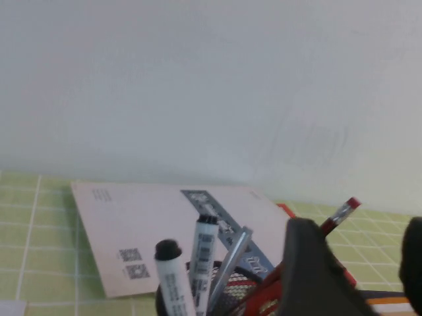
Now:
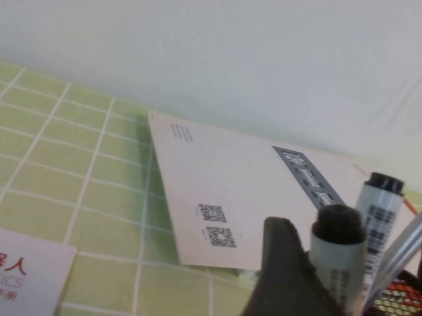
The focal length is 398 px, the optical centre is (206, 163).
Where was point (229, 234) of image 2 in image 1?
[144, 268]
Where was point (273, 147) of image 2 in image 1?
[181, 191]
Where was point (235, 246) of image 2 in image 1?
[149, 276]
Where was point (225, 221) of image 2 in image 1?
[141, 259]
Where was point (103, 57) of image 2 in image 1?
[26, 144]
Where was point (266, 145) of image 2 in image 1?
[175, 190]
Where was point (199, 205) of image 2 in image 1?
[119, 251]
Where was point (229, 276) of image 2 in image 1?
[148, 299]
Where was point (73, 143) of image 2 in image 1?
[11, 222]
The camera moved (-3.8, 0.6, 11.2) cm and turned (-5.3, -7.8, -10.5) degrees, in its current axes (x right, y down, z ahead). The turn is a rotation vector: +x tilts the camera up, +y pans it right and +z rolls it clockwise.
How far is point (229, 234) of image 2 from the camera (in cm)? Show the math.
In image 1: (144, 268)
Lens distortion: small
Without the rotation = (144, 268) rotated by (5.3, 7.8, 10.5) degrees = (185, 221)
Disparity in x = 185 − 229 = -44 px
Pixels from centre = 185 − 206 = -21 px
Depth = (focal length × move right − pixels from centre × move ahead) / disparity = (398 × (-3.8) − (-21) × 11.2) / (-44) = (-1512.4 − (-235.2)) / (-44) = -1277.2 / (-44) = 29.0 cm
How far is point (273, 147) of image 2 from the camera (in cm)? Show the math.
In image 1: (181, 191)
Lens distortion: small
Without the rotation = (181, 191) rotated by (5.3, 7.8, 10.5) degrees = (234, 154)
Disparity in x = 234 − 273 = -39 px
Pixels from centre = 234 − 206 = 28 px
Depth = (focal length × move right − pixels from centre × move ahead) / disparity = (398 × (-3.8) − 28 × 11.2) / (-39) = (-1512.4 − 313.6) / (-39) = -1826 / (-39) = 46.8 cm
